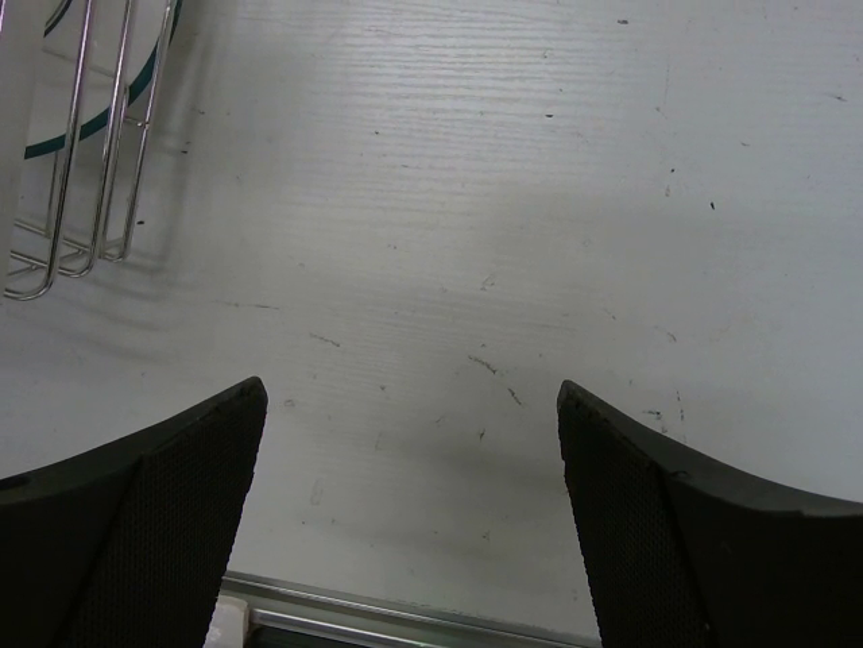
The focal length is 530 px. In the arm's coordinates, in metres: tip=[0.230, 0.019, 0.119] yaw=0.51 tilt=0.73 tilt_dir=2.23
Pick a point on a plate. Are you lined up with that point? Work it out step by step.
Plate: at (46, 138)
Spot straight below the gripper: (450, 329)
Error right in the image ~ -0.205 m
Error up in the image ~ 0.092 m
Image right, in the arm's axes = (cos(yaw), sin(yaw)) = (cos(0.51), sin(0.51)) = (0.873, 0.488)
Image up, in the arm's axes = (-sin(yaw), cos(yaw)) = (-0.488, 0.873)
Move = error right * image right + error up * image up = -0.205 * (0.873, 0.488) + 0.092 * (-0.488, 0.873) = (-0.224, -0.020) m
Goal = tip + move = (0.230, 0.019) + (-0.224, -0.020) = (0.006, -0.001) m
Distance to move = sqrt((-0.224)**2 + (-0.020)**2) = 0.225 m
Lined up (within 0.02 m)? 0.225 >= 0.02, so no
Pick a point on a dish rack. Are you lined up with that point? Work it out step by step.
Dish rack: at (73, 255)
Spot straight below the gripper: (450, 329)
Error right in the image ~ -0.198 m
Error up in the image ~ 0.034 m
Image right, in the arm's axes = (cos(yaw), sin(yaw)) = (cos(0.51), sin(0.51)) = (0.873, 0.488)
Image up, in the arm's axes = (-sin(yaw), cos(yaw)) = (-0.488, 0.873)
Move = error right * image right + error up * image up = -0.198 * (0.873, 0.488) + 0.034 * (-0.488, 0.873) = (-0.189, -0.067) m
Goal = tip + move = (0.230, 0.019) + (-0.189, -0.067) = (0.041, -0.048) m
Distance to move = sqrt((-0.189)**2 + (-0.067)**2) = 0.201 m
Lined up (within 0.02 m)? 0.201 >= 0.02, so no
